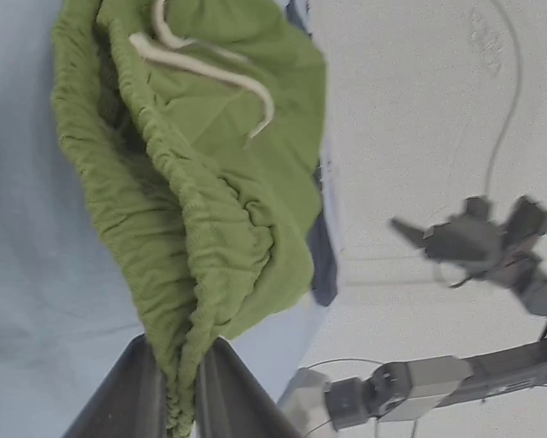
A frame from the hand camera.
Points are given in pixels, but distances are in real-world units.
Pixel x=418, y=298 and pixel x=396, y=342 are 143 millimetres apart.
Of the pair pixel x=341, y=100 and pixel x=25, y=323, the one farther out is pixel x=341, y=100.
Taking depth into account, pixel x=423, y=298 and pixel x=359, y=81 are 676 millimetres apart.
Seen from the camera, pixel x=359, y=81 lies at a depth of 1019 millimetres.
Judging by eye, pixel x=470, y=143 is 925 millimetres from the camera.
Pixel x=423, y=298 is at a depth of 975 millimetres.
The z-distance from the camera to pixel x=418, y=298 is 978 millimetres.
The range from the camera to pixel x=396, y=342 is 996 millimetres.
